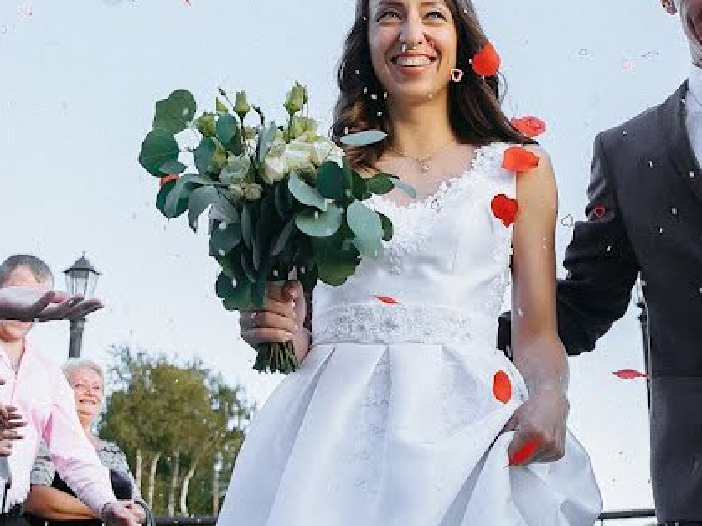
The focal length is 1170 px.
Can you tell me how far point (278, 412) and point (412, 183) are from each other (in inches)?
32.6

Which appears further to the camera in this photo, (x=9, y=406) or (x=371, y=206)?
(x=9, y=406)

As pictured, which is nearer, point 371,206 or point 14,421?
point 371,206

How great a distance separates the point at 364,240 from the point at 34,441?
137 inches

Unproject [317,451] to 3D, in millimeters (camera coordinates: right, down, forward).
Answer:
(-81, 472, 2970)

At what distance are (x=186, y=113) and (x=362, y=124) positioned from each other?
0.68 m

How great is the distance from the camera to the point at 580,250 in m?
3.07

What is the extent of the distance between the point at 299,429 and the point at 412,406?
1.06 feet

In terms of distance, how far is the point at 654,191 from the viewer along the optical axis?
2.79m

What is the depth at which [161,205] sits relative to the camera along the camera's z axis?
320 centimetres

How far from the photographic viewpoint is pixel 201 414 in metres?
40.1

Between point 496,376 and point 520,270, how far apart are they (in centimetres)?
41

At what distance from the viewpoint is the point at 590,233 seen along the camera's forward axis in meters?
3.01

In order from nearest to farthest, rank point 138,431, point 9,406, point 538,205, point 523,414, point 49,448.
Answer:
point 523,414 → point 538,205 → point 9,406 → point 49,448 → point 138,431

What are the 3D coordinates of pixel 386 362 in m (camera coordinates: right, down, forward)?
(0.10, 0.27, 3.21)

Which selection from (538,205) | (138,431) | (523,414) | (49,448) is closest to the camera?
(523,414)

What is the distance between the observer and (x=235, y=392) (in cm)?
4181

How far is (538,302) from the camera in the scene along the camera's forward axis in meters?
3.31

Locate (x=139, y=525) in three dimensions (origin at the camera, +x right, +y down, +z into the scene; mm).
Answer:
(-1107, 1383, 6341)

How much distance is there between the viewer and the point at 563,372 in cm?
311

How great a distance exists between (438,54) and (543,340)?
0.99 m

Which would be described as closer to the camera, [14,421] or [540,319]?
[540,319]

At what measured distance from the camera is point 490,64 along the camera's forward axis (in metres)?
3.77
